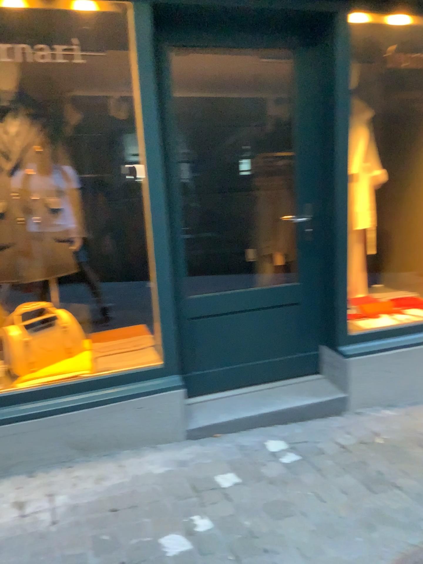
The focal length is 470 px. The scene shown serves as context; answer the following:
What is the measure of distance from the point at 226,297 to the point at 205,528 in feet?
3.86

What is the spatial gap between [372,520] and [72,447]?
52.0 inches

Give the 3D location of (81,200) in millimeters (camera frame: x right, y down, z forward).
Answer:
(-594, -347, 2146)

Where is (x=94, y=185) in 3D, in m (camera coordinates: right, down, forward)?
(-0.53, -0.42, 2.13)

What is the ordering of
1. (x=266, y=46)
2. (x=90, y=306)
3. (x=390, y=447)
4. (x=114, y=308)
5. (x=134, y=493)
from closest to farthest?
(x=134, y=493)
(x=390, y=447)
(x=266, y=46)
(x=90, y=306)
(x=114, y=308)

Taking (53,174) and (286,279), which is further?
(286,279)

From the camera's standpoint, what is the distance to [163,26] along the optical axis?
2197 mm

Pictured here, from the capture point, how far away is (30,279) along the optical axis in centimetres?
243

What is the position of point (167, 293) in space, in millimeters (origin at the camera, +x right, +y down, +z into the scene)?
(-209, 84, 2262)

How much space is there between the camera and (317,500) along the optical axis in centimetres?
184

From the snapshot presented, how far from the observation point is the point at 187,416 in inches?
94.5

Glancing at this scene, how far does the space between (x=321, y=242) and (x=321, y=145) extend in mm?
530

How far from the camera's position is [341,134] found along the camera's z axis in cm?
240

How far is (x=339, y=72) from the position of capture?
2342 millimetres

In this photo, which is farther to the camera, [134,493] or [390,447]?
[390,447]

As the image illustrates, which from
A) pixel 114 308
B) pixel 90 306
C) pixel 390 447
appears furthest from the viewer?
pixel 114 308

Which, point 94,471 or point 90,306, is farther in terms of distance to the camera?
point 90,306

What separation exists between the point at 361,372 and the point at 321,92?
60.0 inches

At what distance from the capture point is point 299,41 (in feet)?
7.89

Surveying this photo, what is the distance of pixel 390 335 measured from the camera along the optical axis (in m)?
2.62

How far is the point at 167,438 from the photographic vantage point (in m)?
2.28

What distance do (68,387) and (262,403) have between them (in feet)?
3.32

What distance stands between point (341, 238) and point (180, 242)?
87 centimetres
